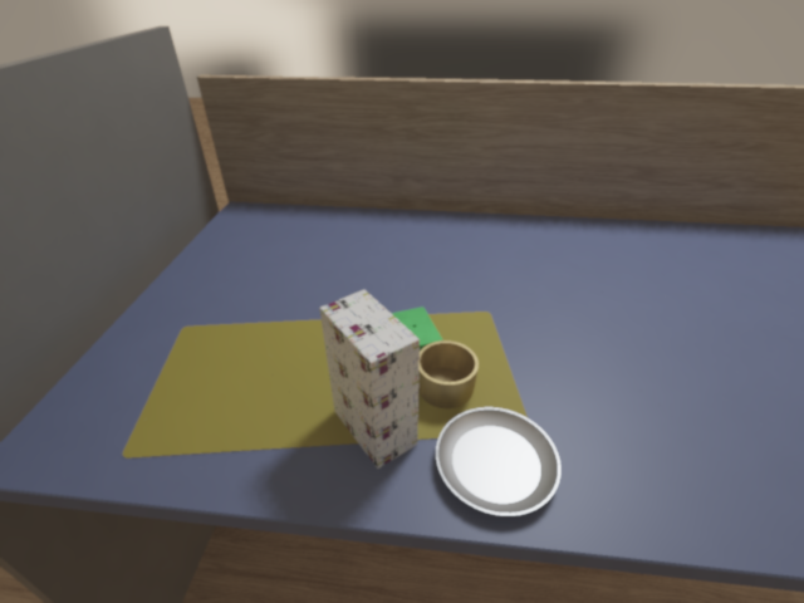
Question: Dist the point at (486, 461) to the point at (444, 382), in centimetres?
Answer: ~11 cm

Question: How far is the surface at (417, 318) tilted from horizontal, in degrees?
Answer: ~0 deg

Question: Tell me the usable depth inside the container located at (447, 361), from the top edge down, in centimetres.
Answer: ~5 cm

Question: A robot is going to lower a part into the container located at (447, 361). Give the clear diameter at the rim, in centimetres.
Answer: ~7 cm

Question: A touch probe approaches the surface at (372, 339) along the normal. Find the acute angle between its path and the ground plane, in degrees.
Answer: ~90 deg

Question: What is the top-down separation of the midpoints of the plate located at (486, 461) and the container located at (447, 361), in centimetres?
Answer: ~13 cm

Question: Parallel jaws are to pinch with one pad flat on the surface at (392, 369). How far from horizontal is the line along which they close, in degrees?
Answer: ~0 deg

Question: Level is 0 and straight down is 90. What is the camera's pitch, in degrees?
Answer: ~37 deg

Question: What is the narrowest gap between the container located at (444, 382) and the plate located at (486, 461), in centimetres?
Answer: ~2 cm

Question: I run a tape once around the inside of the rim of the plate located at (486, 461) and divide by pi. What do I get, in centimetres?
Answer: ~14 cm

